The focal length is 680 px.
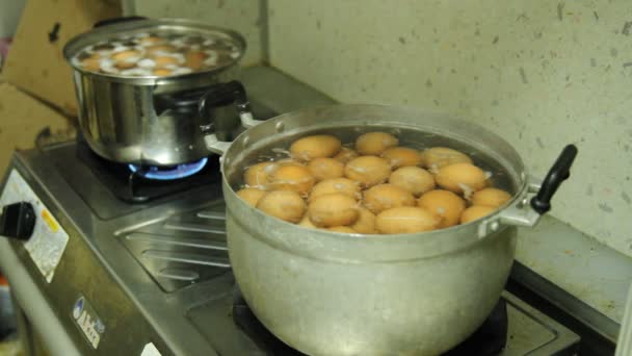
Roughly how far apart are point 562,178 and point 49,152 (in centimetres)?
103

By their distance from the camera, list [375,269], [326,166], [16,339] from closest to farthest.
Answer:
[375,269] < [326,166] < [16,339]

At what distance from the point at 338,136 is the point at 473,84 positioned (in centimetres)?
37

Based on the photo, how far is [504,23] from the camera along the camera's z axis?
1.07m

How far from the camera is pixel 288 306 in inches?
27.6

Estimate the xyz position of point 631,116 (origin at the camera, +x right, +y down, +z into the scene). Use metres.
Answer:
(0.43, -0.08, 0.93)

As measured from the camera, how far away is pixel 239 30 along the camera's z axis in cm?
167

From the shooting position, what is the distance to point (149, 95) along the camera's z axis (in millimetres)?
1090

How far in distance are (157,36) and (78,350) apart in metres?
0.63

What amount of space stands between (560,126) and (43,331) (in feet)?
2.87

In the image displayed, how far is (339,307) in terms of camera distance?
2.21 ft

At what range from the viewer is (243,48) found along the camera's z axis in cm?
125

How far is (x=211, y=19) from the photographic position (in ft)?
5.36

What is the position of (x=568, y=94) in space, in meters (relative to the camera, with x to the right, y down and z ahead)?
(0.37, -0.12, 1.00)

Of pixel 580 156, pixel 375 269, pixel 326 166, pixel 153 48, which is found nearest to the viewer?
pixel 375 269

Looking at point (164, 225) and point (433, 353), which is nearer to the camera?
point (433, 353)

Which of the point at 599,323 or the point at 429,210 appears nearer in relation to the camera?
the point at 429,210

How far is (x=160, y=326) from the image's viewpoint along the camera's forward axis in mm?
868

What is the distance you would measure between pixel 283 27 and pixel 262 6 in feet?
0.33

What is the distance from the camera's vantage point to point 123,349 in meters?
0.91

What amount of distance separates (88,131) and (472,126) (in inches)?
27.5

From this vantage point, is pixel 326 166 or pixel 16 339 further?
pixel 16 339

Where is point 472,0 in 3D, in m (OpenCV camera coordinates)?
(0.26, -0.29, 1.11)
